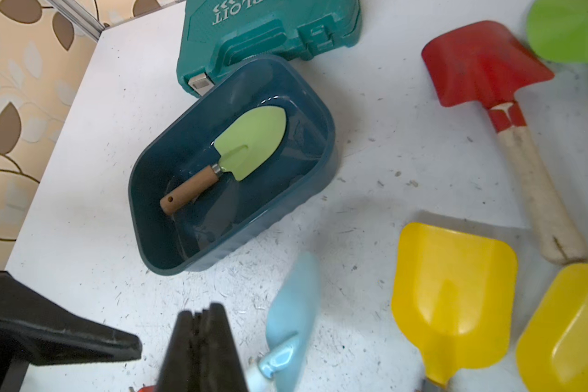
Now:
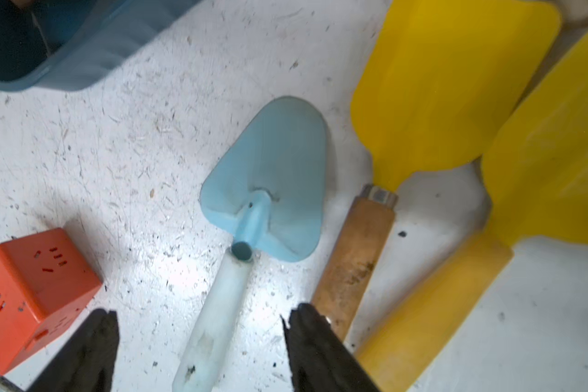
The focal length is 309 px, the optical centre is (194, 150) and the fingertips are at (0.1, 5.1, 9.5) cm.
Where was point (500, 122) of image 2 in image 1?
[514, 332]
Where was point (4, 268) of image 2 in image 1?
out of view
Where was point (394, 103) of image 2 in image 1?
[429, 309]
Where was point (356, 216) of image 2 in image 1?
out of view
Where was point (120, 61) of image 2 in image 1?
[229, 253]
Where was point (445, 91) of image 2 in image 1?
[466, 304]
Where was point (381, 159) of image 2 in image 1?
[429, 356]
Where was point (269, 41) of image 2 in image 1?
[334, 248]
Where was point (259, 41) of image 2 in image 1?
[326, 247]
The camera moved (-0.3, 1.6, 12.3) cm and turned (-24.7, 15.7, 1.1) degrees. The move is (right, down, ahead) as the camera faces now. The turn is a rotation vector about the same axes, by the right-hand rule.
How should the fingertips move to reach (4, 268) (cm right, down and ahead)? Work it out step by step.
Match in image 1: out of view, so can't triangulate
Depth by eye ≈ 20.3 cm
Right of the camera ≈ -12.6 cm
Down from the camera ≈ 7.3 cm
From the fingertips = (right, down, depth) - fingertips = (-12.6, 7.3, 20.3) - (0.1, 5.1, 9.5) = (-12.7, 2.2, 10.8) cm
Would closing now pinch that exact spot? no
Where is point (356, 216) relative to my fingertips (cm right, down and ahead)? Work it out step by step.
Match in image 1: out of view, so can't triangulate
Depth by eye ≈ 16.6 cm
Right of the camera ≈ 8.7 cm
Down from the camera ≈ 3.3 cm
From the fingertips = (right, down, depth) - fingertips = (8.7, 3.3, 16.6) - (0.1, 5.1, 9.5) = (8.6, -1.8, 7.1) cm
Would closing now pinch that exact spot? no
